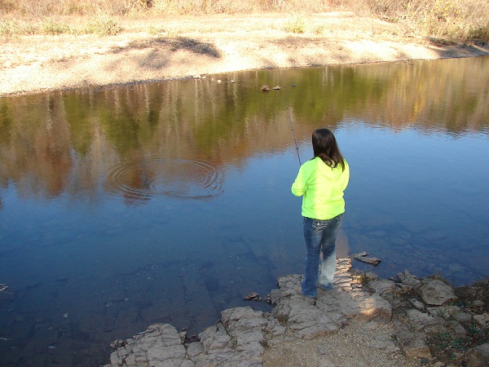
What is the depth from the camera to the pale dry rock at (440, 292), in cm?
450.0
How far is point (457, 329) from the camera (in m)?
3.843
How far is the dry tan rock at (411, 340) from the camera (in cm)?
369.9
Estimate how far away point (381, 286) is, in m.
4.711
